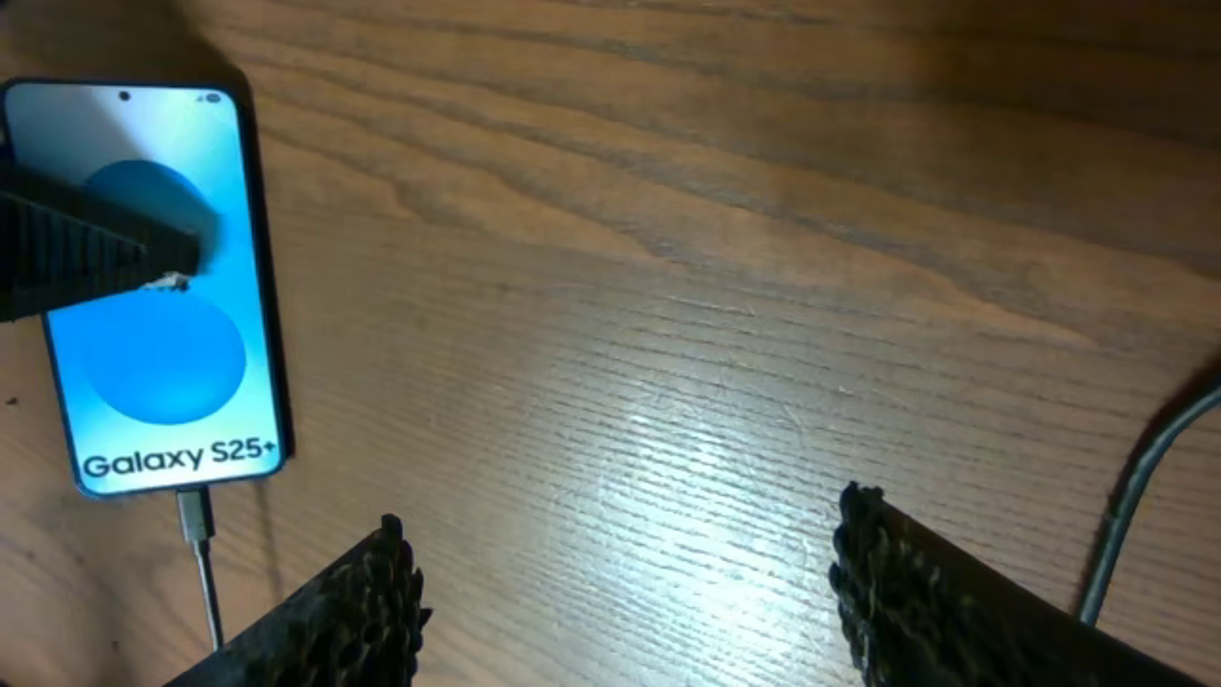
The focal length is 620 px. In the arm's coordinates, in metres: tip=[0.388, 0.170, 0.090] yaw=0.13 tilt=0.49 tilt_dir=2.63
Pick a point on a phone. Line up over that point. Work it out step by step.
Phone: at (166, 353)
Going straight down, the gripper lands at: (734, 415)
Error right in the image ≈ -0.217 m
Error up in the image ≈ 0.006 m
Image right, in the arm's axes = (cos(yaw), sin(yaw)) = (cos(0.13), sin(0.13)) = (0.992, 0.130)
Image up, in the arm's axes = (-sin(yaw), cos(yaw)) = (-0.130, 0.992)
Move = error right × image right + error up × image up = -0.217 × (0.992, 0.130) + 0.006 × (-0.130, 0.992) = (-0.216, -0.022) m
Target = tip + move = (0.388, 0.170) + (-0.216, -0.022) = (0.172, 0.148) m
Distance to move = √((-0.216)² + (-0.022)²) = 0.217 m
Lined up already (within 0.02 m)? 0.217 ≥ 0.02, so no
